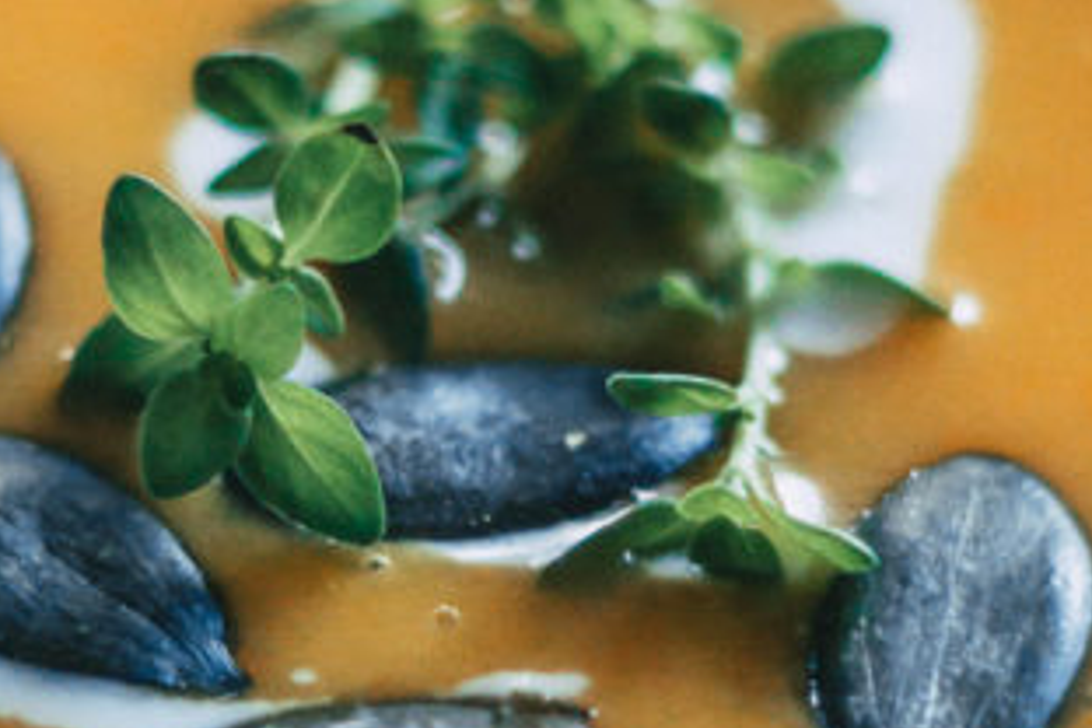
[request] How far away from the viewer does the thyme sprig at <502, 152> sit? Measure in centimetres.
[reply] approximately 19.0 centimetres
